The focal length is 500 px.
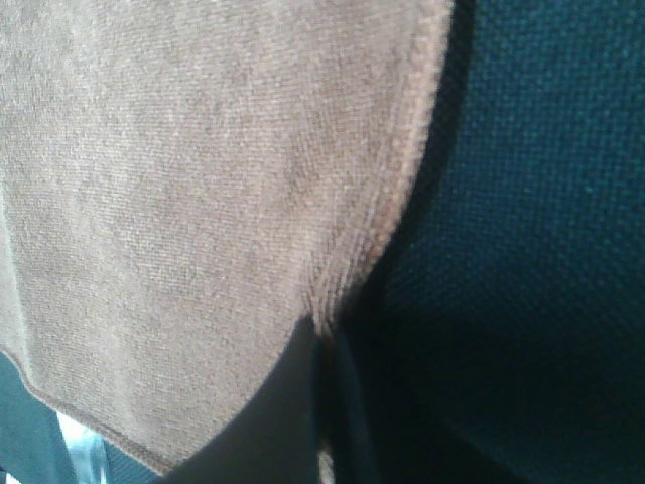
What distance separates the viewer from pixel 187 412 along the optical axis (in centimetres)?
15.0

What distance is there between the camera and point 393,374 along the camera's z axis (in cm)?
9.0

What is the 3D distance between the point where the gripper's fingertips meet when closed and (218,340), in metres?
0.034

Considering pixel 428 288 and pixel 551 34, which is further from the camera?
pixel 428 288

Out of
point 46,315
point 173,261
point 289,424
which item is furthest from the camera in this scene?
point 46,315

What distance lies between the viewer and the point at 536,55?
79 mm

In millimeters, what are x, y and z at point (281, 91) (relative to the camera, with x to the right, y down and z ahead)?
(-9, -30, 115)

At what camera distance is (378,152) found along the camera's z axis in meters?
0.099

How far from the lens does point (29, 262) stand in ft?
0.621

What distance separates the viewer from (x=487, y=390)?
0.095m

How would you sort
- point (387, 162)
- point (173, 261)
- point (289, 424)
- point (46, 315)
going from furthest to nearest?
1. point (46, 315)
2. point (173, 261)
3. point (387, 162)
4. point (289, 424)

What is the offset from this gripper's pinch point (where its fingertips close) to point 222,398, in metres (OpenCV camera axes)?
(-0.028, 0.017, 0.020)

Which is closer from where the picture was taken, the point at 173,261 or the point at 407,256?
the point at 407,256

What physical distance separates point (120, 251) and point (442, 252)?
0.349 feet

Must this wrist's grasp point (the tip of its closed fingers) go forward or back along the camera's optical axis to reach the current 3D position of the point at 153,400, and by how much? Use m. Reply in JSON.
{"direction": "forward", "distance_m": 0.038}

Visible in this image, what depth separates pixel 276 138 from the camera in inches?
4.63

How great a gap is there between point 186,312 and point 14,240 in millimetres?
92

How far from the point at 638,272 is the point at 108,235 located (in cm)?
14.2

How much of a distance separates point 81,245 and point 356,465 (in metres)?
0.137

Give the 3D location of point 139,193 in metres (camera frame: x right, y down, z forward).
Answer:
(-0.054, -0.009, 0.148)

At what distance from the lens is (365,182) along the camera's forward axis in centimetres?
10.1

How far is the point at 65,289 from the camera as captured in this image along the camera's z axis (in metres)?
0.181

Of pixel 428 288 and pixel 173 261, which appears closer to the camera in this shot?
pixel 428 288

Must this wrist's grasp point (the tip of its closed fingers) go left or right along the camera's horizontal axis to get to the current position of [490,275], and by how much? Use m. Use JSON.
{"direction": "right", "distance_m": 0.030}

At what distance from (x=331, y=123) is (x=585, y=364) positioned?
65mm

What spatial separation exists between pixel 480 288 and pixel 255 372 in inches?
2.61

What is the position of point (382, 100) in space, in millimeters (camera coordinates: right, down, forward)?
(11, -24, 97)
